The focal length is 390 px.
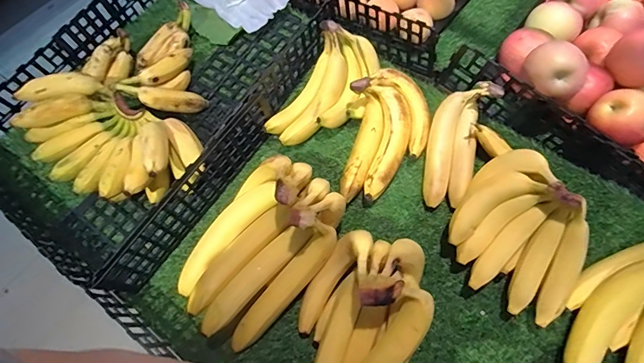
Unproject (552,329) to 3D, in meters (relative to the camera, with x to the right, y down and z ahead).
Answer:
(0.325, 0.208, 0.551)

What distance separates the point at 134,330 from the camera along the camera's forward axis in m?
0.534

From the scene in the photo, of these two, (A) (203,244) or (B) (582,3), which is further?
(B) (582,3)

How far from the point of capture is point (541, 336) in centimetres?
55.0

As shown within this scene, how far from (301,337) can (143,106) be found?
0.450 m

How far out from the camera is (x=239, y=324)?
0.561 meters

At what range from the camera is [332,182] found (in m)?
0.664

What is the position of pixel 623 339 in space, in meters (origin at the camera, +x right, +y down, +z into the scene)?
(0.387, 0.203, 0.504)

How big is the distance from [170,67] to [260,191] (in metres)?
0.305

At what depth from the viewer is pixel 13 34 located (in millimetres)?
1758

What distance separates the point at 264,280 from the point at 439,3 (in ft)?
1.839

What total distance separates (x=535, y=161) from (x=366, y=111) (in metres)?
0.262

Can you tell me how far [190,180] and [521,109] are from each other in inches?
20.88

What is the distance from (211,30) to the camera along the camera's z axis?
78.1 centimetres

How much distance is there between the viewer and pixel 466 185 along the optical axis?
0.600 m

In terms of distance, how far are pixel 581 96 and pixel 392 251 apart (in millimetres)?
384

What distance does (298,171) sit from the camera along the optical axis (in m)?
0.558

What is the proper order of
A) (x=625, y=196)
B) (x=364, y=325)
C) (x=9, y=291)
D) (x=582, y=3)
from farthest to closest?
1. (x=9, y=291)
2. (x=582, y=3)
3. (x=625, y=196)
4. (x=364, y=325)

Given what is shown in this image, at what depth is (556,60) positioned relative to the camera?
0.539 m

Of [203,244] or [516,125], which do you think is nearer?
[203,244]

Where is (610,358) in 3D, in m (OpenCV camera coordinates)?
(0.384, 0.235, 0.524)

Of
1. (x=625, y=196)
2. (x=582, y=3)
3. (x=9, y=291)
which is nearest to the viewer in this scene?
(x=625, y=196)
